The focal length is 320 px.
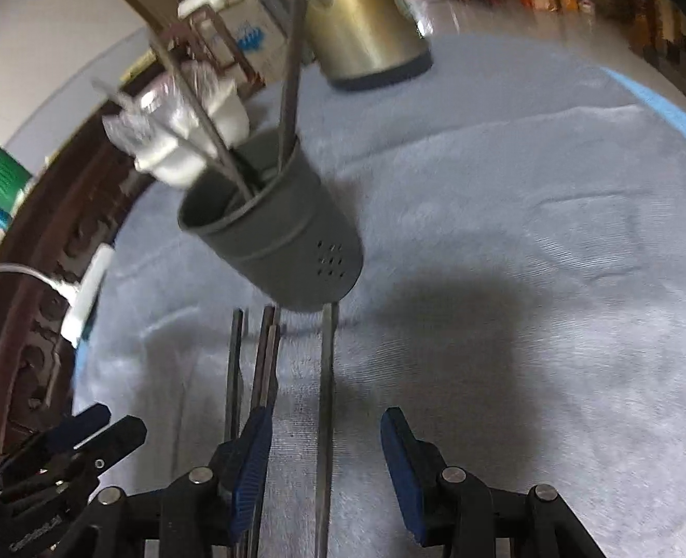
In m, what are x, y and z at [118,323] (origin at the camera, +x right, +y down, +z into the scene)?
(-0.277, 0.045, 0.320)

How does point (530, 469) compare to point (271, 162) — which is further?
point (271, 162)

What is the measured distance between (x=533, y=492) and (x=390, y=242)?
18.0 cm

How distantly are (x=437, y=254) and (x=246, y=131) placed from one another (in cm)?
34.0

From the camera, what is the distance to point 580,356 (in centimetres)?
13.4

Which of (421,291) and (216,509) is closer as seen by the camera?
(216,509)

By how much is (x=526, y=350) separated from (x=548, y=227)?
0.089m

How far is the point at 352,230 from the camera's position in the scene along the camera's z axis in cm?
21.7

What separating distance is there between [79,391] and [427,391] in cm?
42.5

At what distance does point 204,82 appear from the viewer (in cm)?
32.8

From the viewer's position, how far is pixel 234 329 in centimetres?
23.0

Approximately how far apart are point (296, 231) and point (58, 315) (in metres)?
0.481

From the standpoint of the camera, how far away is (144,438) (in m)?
0.139

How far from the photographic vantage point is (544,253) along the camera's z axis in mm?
172

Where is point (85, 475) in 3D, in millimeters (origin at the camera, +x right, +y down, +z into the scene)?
(-123, 88, 92)

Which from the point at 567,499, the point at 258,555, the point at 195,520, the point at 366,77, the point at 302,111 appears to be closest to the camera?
the point at 195,520

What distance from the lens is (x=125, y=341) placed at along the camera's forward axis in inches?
11.60

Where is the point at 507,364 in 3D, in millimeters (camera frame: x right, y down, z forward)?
(89, 42, 150)

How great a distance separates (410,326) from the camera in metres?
0.183

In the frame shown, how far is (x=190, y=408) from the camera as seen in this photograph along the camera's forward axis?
21.3 centimetres

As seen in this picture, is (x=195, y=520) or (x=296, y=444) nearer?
(x=195, y=520)

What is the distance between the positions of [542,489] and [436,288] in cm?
13.8

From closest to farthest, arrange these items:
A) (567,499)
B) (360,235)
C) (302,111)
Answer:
1. (567,499)
2. (360,235)
3. (302,111)
